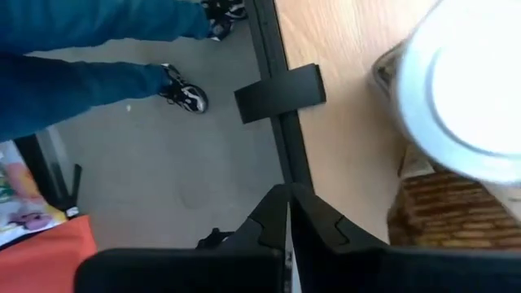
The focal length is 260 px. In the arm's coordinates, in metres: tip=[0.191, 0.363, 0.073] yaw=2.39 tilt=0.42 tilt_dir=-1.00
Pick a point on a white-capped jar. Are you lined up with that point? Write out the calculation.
White-capped jar: at (471, 81)
Going straight down, the gripper lands at: (321, 151)
Error right in the image ≈ 0.046 m
Error up in the image ≈ 0.046 m
Image right, in the arm's axes = (cos(yaw), sin(yaw)) = (cos(2.39), sin(2.39)) = (-0.731, 0.683)
Image up, in the arm's axes = (-sin(yaw), cos(yaw)) = (-0.683, -0.731)
Move = error right * image right + error up * image up = 0.046 * (-0.731, 0.683) + 0.046 * (-0.683, -0.731) = (-0.065, -0.002) m
Target = tip + move = (0.191, 0.363) + (-0.065, -0.002) = (0.126, 0.361) m
Distance to move = sqrt((-0.065)^2 + (-0.002)^2) = 0.065 m
Lined up (within 0.02 m)? 0.065 >= 0.02, so no
